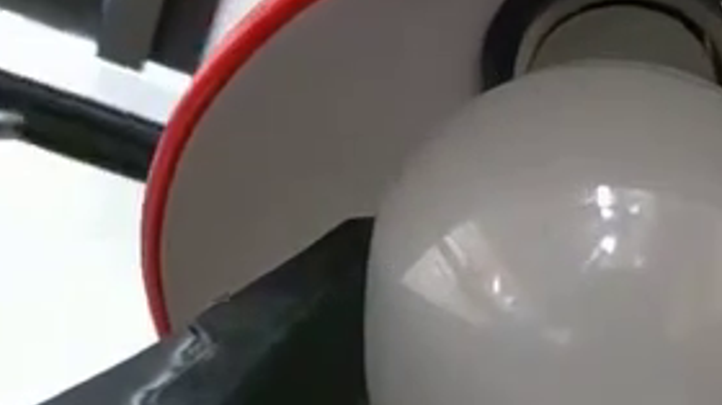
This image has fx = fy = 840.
(1) Which of pixel column 302, row 76 or pixel column 584, row 344 is the shorter distance from the camera?
Solution: pixel column 584, row 344
(2) How far into the scene is pixel column 442, row 334, counting from the camera? A rough figure will do.
Solution: 9cm
(3) How far away from the viewer does pixel column 81, row 205 sit? A rough figure will do.
Solution: 355cm
(4) Pixel column 568, row 261 further away than pixel column 137, row 168? (Y/N)
Solution: N
